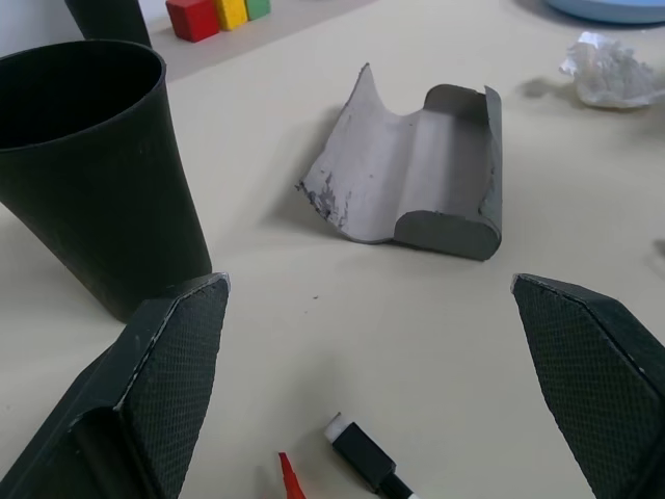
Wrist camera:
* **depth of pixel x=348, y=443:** 155mm
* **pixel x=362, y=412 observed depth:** 170mm
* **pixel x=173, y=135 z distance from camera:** 171mm
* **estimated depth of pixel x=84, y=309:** 212mm
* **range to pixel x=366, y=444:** 153mm
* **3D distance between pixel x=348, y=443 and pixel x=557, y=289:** 104mm
